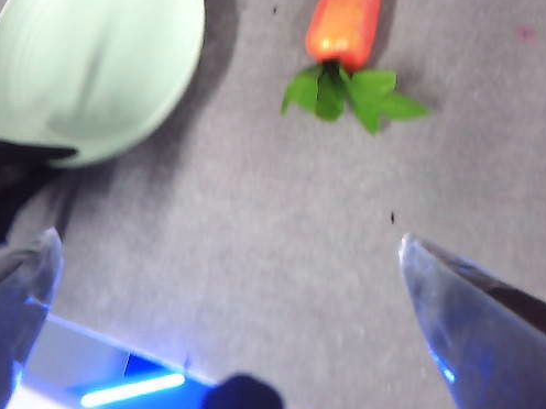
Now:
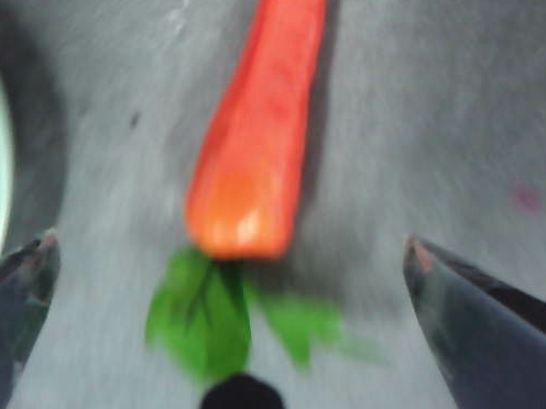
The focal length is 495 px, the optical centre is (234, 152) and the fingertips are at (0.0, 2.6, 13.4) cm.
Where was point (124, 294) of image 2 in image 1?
[267, 106]
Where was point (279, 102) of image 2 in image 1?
out of view
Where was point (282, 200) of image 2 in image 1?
[363, 27]
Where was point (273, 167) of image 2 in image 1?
[358, 9]
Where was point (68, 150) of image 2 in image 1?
[236, 29]
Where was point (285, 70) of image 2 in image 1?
out of view
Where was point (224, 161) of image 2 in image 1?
[329, 7]
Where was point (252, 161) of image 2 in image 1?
[346, 6]
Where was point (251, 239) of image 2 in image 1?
[344, 47]
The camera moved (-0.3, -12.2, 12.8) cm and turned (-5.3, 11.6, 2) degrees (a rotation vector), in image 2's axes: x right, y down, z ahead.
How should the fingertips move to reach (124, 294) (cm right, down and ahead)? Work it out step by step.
Match in image 1: (267, 106)
Lens distortion: small
Without the rotation = (267, 106) rotated by (5.3, -11.6, -2) degrees = (164, 59)
Parallax in y = 59 - 294 = -235 px
Pixels from centre = 59 - 152 = -93 px
Depth = (focal length * move down - pixels from centre * move ahead) / parallax = (495 * (-12.2) - (-93) * 12.8) / (-235) = (-6039 - (-1190.4)) / (-235) = -4848.6 / (-235) = 20.6 cm
Right of the camera = (x - centre x) * depth / focal length = (124 - 234) * 20.6 / 495 = -4.6 cm
Down from the camera = (y - centre y) * depth / focal length = (294 - 152) * 20.6 / 495 = 5.9 cm
From the fingertips = (right, down, depth) - fingertips = (-4.6, 5.9, 20.6) - (0.0, 2.6, 13.4) = (-4.6, 3.3, 7.2) cm
Would closing now pinch that exact spot? no
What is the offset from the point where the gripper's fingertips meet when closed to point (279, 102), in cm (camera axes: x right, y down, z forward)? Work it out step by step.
Match in image 1: out of view, so can't triangulate
Depth: about 18.0 cm
Right of the camera = (x - centre x) * depth / focal length = (279 - 234) * 18.0 / 495 = 1.6 cm
Down from the camera = (y - centre y) * depth / focal length = (102 - 152) * 18.0 / 495 = -1.8 cm
From the fingertips = (right, down, depth) - fingertips = (1.6, -1.8, 18.0) - (0.0, 2.6, 13.4) = (1.6, -4.4, 4.6) cm
Would closing now pinch that exact spot? no
